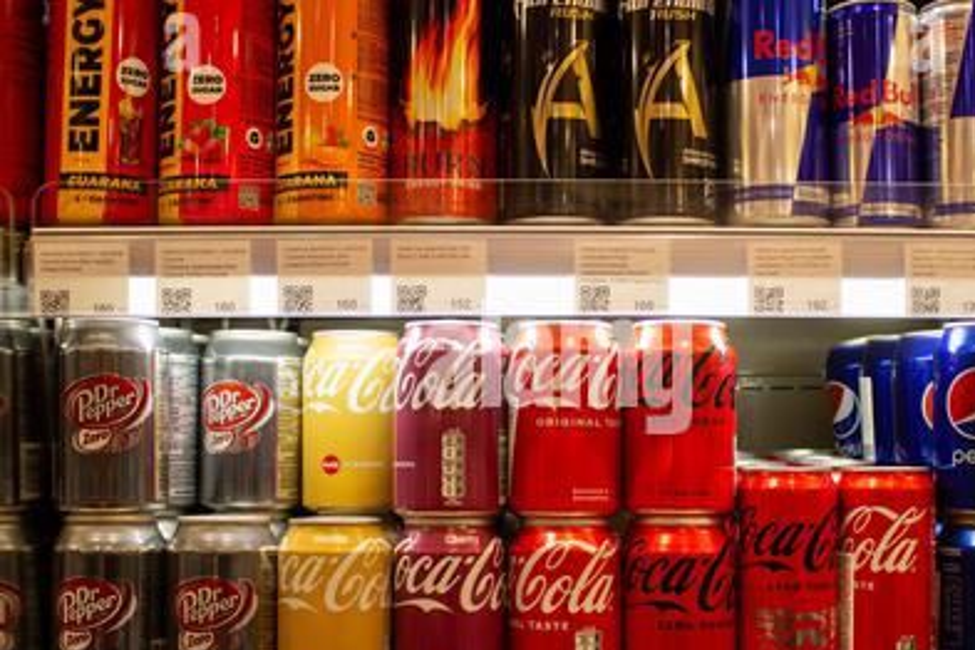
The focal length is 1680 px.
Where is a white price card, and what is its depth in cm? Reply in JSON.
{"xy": [795, 279], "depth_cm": 93.6}
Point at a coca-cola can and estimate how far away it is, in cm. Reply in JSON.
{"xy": [790, 596], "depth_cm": 96.3}
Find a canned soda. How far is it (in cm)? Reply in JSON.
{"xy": [224, 616], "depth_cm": 95.7}
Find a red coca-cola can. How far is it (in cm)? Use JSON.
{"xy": [886, 594], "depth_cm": 96.9}
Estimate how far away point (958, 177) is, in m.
0.977
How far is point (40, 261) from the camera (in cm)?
93.7
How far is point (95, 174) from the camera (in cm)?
96.2
